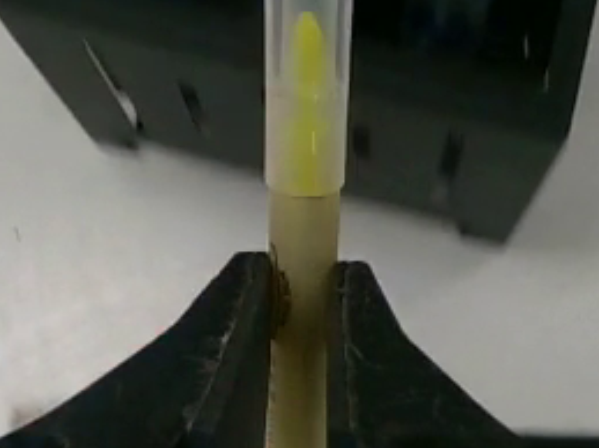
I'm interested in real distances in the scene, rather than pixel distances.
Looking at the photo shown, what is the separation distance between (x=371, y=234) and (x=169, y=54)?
5.18 inches

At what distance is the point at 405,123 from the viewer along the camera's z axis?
0.956 ft

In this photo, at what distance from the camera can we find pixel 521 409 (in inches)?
14.20

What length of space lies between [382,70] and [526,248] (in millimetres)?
141

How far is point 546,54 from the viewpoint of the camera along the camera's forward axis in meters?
0.272

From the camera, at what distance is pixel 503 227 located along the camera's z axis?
356 mm

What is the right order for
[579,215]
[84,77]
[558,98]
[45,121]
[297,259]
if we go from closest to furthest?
[297,259]
[558,98]
[84,77]
[579,215]
[45,121]

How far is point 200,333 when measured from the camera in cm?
10.8

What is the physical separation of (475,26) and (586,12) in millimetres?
49

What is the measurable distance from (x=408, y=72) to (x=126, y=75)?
0.356 ft

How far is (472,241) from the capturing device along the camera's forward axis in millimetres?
380

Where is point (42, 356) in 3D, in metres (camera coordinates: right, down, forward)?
(-0.105, 0.054, 0.378)

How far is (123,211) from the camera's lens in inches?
15.46

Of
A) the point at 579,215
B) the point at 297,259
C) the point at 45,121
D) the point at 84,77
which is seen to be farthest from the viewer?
the point at 45,121

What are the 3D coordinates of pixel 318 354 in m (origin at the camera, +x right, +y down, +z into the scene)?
(0.003, 0.020, 0.144)

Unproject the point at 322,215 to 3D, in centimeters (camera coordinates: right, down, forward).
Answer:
(0.4, -0.1, 13.9)

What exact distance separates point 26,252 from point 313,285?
275 millimetres

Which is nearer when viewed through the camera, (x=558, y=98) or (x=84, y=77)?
(x=558, y=98)

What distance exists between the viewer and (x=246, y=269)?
0.137m

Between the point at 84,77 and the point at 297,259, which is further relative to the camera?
the point at 84,77

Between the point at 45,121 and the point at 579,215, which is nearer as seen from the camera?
the point at 579,215

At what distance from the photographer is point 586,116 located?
392 mm

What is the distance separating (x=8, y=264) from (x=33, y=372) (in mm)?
48
